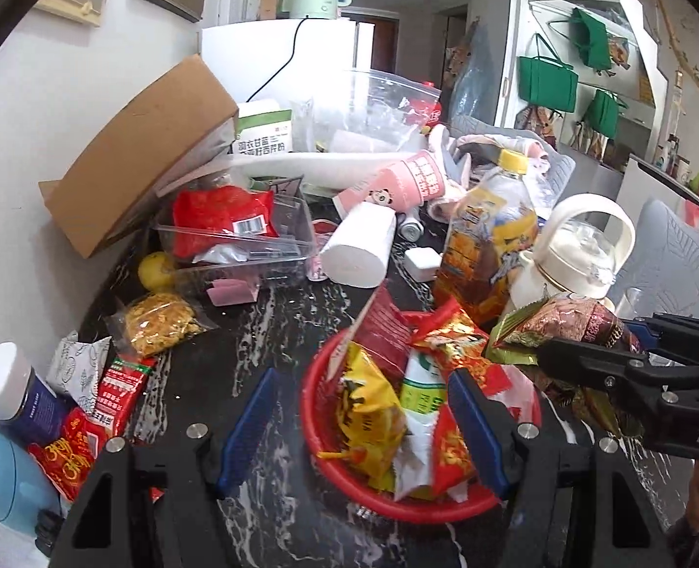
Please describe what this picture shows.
A robotic gripper is positioned over a cluttered, dark marble-patterned table that holds packaged snacks, a bottle of amber-coloured drink, a cream lidded jug and various other household items.
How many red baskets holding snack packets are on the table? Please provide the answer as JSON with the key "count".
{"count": 1}
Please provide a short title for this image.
Gripper Above a Cluttered Snack Table
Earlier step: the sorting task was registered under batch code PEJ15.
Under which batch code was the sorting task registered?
PEJ15
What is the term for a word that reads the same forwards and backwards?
Such a word is called a palindrome.
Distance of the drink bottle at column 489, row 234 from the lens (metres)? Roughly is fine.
0.25 m
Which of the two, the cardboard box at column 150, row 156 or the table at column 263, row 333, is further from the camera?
the table
